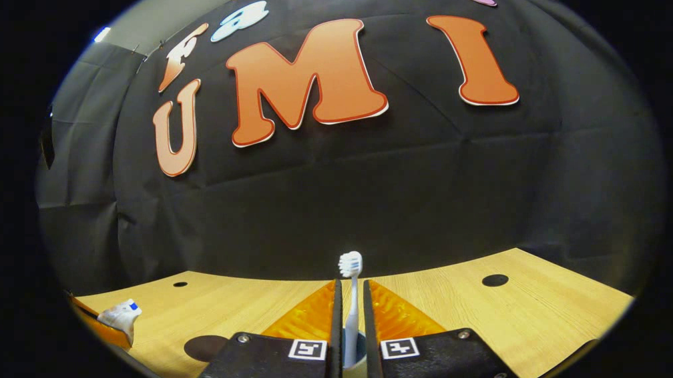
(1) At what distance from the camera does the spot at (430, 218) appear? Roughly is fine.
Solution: 40 centimeters
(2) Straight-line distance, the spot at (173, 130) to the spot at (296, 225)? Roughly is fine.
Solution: 53 centimeters
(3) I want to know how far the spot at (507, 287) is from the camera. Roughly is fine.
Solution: 24 centimeters
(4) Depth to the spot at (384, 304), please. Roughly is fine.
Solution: 10 centimeters
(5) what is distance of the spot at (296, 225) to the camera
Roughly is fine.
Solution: 47 centimeters
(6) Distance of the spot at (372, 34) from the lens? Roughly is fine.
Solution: 34 centimeters
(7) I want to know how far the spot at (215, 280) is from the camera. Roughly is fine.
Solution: 53 centimeters
